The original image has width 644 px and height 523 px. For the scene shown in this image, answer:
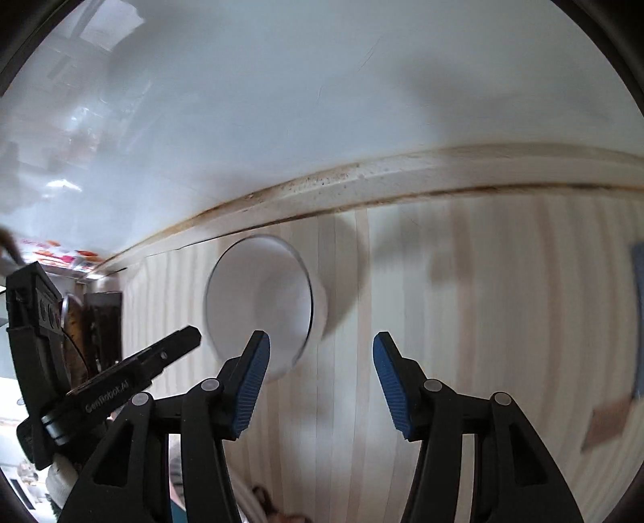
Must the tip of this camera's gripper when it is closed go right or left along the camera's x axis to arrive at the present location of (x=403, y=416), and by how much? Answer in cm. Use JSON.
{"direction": "right", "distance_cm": 2.6}

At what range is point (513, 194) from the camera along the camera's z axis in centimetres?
16.0

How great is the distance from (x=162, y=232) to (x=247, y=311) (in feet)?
0.610

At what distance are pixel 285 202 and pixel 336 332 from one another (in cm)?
12.2

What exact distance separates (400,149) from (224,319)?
19.3cm

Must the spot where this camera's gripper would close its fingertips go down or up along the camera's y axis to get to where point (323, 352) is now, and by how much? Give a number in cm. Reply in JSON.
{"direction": "down", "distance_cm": 3.4}

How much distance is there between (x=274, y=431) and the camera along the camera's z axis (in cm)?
21.8

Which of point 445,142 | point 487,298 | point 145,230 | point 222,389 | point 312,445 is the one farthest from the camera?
point 145,230

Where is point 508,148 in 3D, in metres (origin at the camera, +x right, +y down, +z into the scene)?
(0.138, -0.091, 0.125)

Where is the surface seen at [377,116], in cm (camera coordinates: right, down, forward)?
(3.2, -8.9, 11.9)

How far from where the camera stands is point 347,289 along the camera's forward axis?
0.212 m

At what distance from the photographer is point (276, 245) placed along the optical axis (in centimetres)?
18.8

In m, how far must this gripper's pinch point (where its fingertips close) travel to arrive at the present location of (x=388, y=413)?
0.110

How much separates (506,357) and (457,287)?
0.239 ft

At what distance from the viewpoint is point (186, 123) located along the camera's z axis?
0.362 ft

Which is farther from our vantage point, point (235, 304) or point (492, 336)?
point (235, 304)

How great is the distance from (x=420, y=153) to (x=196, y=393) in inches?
7.30

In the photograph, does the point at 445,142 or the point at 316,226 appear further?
the point at 316,226

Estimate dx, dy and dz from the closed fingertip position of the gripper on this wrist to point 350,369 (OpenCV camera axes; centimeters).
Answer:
(2.4, 4.6, 6.9)

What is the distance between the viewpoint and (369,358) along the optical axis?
19.4 cm

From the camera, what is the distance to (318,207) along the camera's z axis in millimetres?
221

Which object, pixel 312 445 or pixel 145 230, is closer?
pixel 312 445

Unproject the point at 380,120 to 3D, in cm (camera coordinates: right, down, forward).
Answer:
(3.5, -8.8, 12.2)

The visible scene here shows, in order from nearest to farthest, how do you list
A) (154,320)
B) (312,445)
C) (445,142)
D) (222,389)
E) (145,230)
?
(222,389) → (445,142) → (312,445) → (145,230) → (154,320)

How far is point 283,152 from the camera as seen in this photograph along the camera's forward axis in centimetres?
15.2

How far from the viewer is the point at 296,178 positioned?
0.186 m

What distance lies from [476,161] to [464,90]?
66mm
